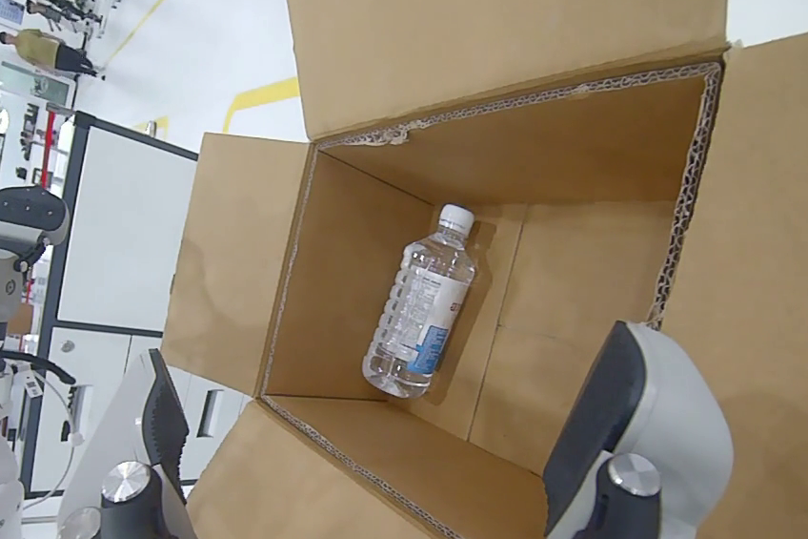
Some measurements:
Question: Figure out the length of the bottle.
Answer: The length of the bottle is about 18.4 cm.

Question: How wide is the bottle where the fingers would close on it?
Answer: The width of the bottle is 6.5 cm.

